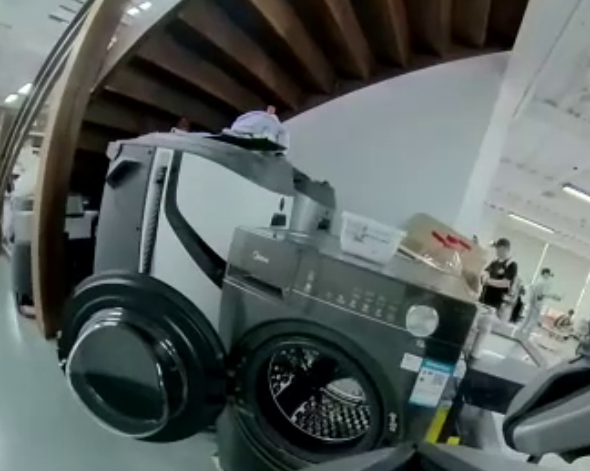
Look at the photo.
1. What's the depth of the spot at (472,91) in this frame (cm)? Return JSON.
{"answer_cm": 169.9}
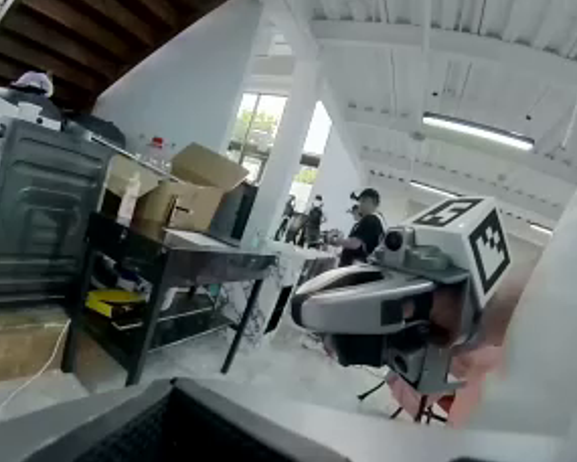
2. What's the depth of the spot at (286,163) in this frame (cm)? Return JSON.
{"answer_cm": 291.3}
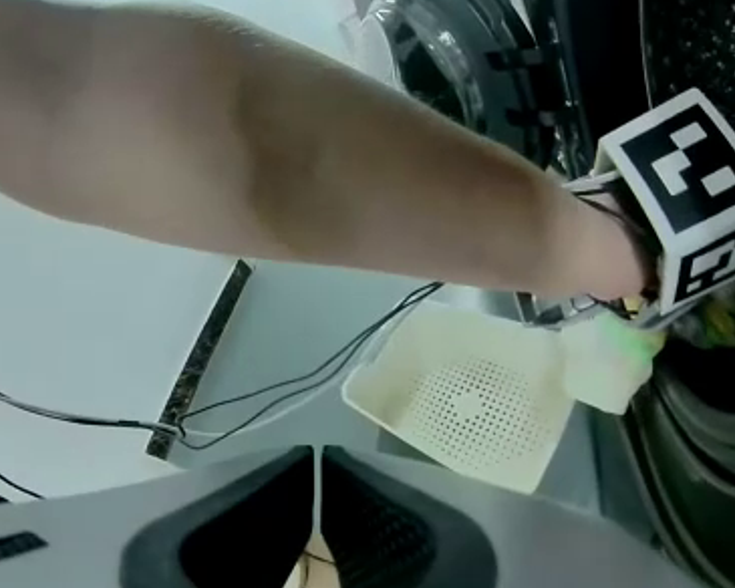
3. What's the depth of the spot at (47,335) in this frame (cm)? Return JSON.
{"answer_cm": 62.9}
